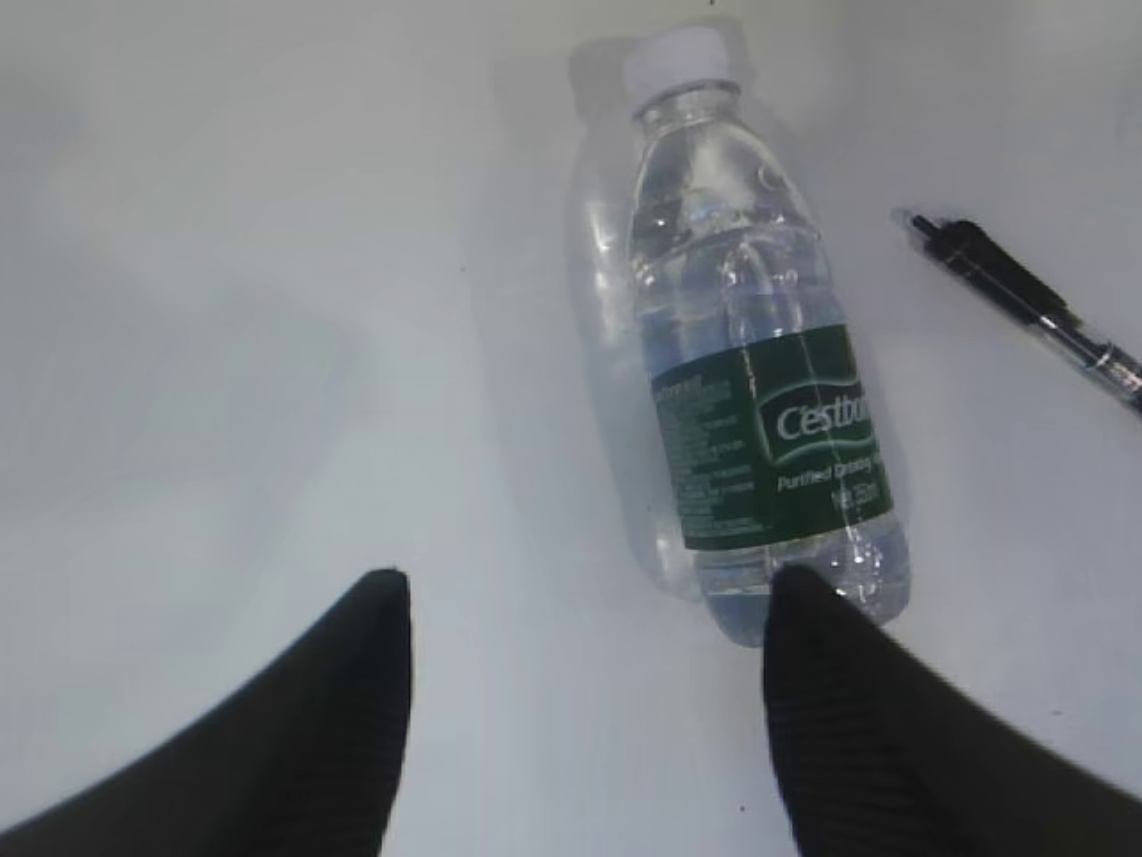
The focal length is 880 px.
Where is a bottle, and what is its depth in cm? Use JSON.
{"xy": [778, 481], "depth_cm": 23.3}
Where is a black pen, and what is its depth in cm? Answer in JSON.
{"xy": [957, 245], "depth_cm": 28.9}
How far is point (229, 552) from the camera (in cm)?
28.5
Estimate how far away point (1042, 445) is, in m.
0.294
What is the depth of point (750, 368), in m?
0.235
